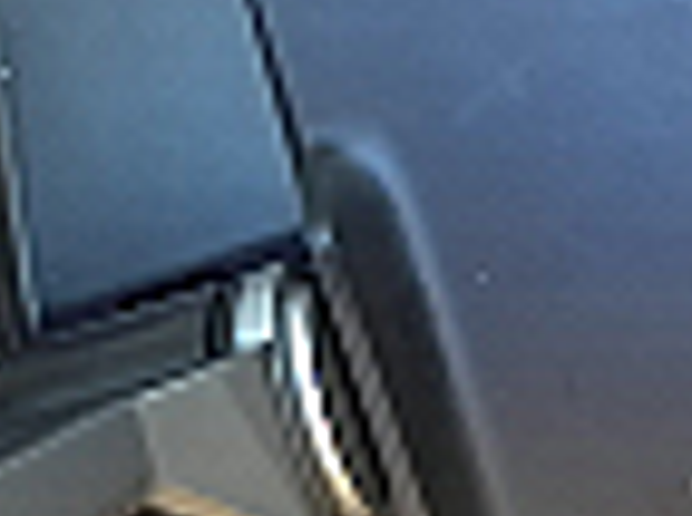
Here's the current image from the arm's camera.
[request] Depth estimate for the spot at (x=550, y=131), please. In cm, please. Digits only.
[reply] 40.0
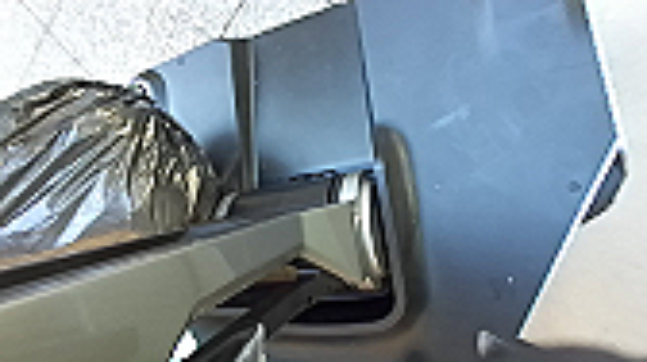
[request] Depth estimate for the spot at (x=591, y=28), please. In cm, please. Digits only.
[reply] 34.0
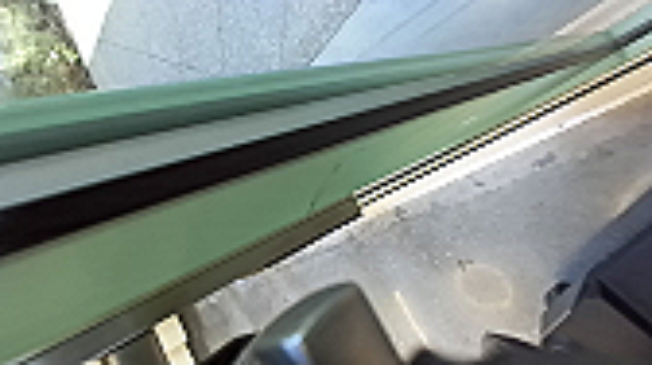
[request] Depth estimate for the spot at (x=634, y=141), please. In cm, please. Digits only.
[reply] 81.2
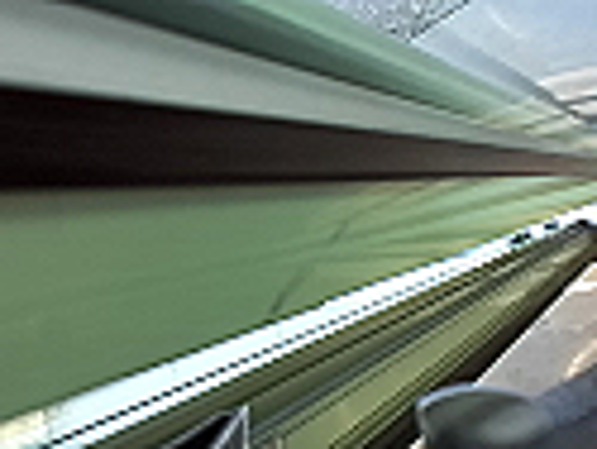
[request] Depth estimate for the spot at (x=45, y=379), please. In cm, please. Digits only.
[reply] 16.8
